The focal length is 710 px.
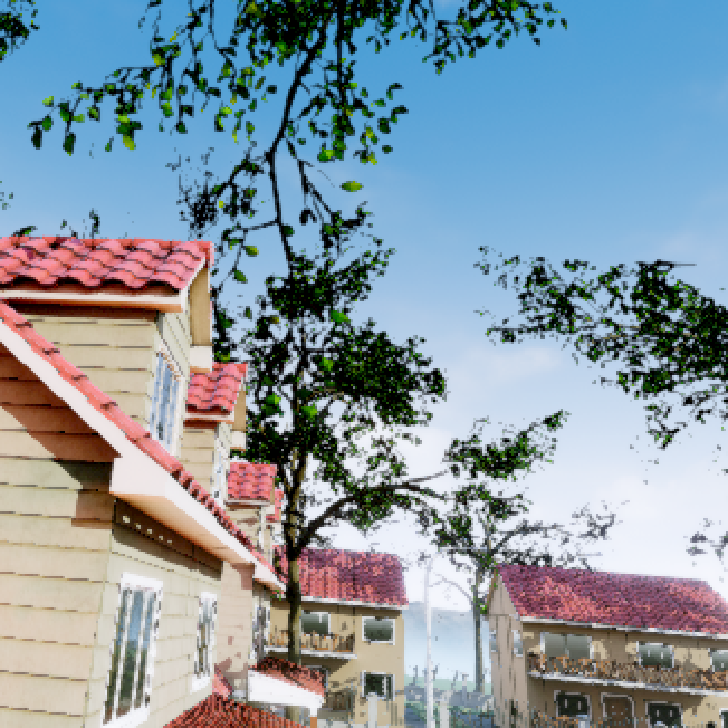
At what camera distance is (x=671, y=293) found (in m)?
14.8

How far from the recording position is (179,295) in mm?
7396

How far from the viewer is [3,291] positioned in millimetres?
7276

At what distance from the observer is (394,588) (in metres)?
49.8

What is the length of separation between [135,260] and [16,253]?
1.52 metres

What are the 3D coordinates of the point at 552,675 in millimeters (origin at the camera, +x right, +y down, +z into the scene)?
(9815, 16899, 45446)

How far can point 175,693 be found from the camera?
9.78m

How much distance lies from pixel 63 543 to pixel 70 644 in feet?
2.64

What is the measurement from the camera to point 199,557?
441 inches

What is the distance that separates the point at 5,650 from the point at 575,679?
44422 mm

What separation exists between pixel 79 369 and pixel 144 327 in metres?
0.93

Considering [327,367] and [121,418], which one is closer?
[121,418]

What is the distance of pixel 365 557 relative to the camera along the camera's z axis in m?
53.6

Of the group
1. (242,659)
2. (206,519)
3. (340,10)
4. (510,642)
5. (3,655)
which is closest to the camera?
(3,655)

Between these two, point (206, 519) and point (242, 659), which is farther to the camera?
point (242, 659)

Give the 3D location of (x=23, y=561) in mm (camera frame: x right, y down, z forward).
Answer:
(-3052, 1741, 6199)

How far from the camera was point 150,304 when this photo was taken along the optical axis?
7.41 metres

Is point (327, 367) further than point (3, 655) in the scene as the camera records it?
Yes

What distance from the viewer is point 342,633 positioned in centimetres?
4797

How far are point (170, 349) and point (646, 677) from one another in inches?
1762

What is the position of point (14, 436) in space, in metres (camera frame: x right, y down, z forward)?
(-3.37, 0.69, 6.52)

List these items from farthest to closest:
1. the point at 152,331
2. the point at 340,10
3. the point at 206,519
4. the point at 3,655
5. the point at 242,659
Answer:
the point at 242,659
the point at 340,10
the point at 206,519
the point at 152,331
the point at 3,655

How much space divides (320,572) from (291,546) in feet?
50.6
